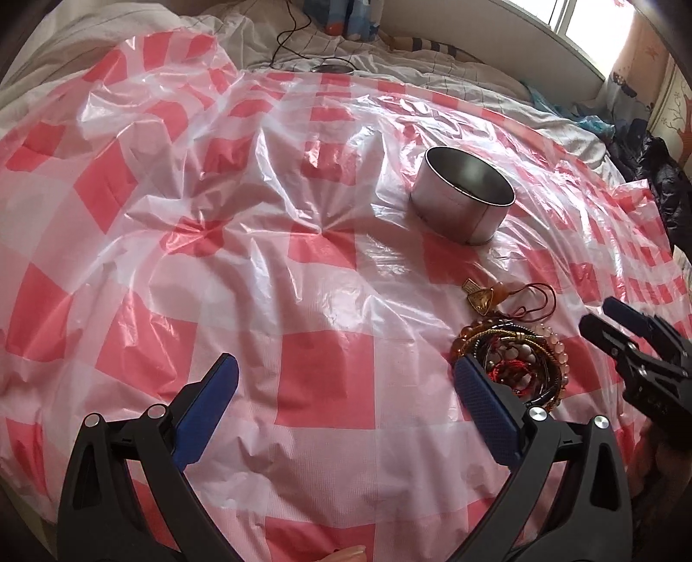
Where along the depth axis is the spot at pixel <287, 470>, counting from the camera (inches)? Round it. around 4 inches
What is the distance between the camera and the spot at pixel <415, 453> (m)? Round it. around 0.12 meters
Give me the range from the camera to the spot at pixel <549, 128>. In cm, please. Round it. around 54 centimeters
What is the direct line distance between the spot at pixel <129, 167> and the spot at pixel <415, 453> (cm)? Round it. around 28 centimeters
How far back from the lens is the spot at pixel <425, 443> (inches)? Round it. around 5 inches
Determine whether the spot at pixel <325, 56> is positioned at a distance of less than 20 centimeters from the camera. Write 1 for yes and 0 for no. 0
